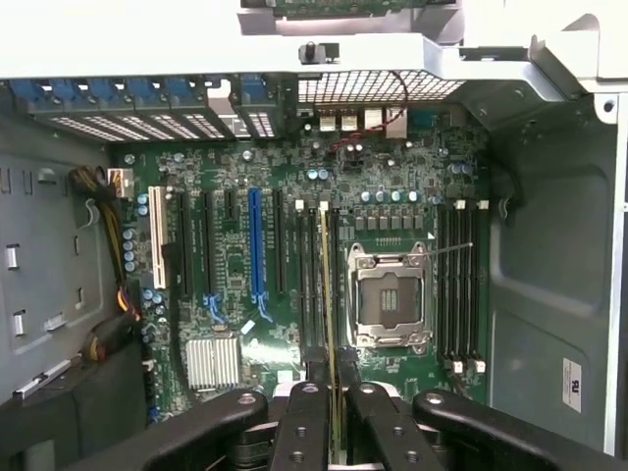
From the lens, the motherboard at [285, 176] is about 34.0 cm away.
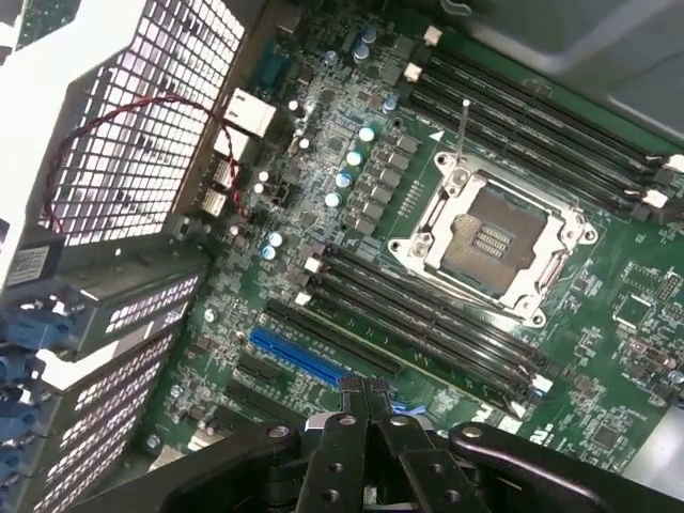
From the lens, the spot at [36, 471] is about 17.6 cm away.
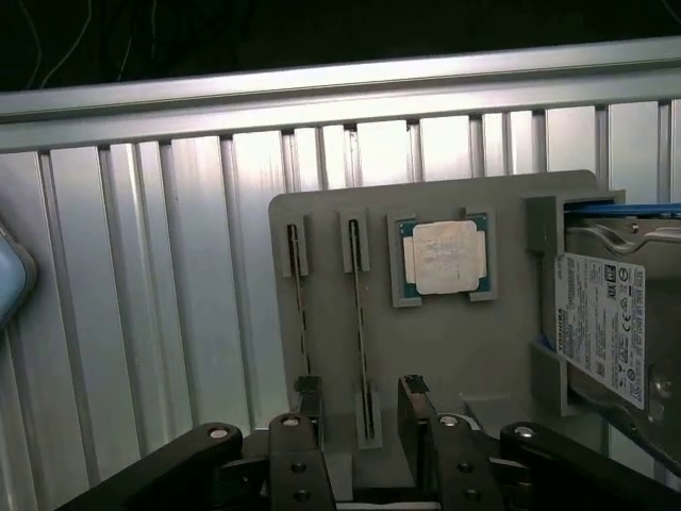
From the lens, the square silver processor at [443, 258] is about 24.6 cm away.
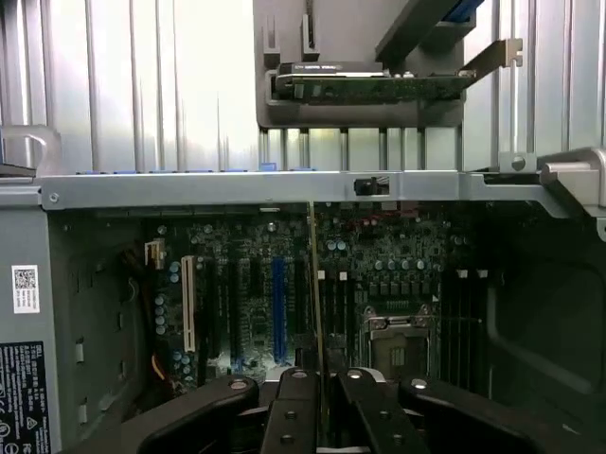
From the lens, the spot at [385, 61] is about 35.3 cm away.
